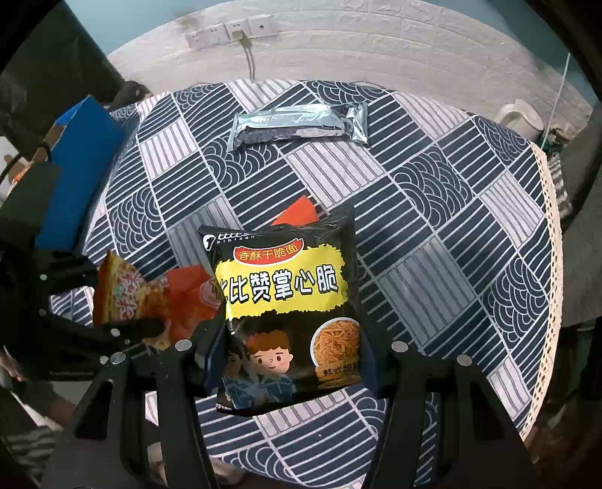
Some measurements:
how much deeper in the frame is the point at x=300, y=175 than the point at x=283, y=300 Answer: Roughly 0.128 m.
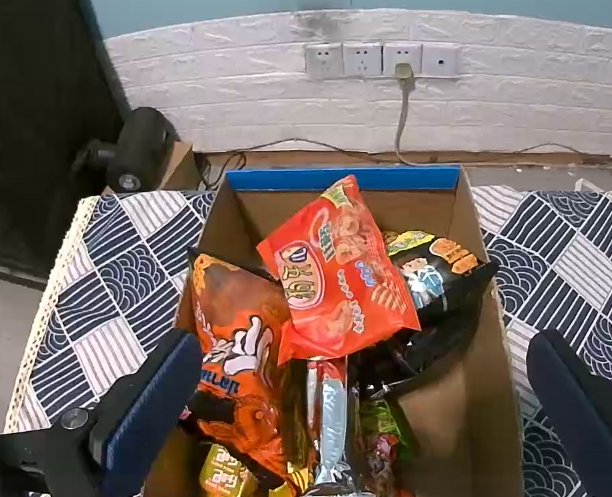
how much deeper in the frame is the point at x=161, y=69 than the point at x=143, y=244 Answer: Roughly 0.410 m.
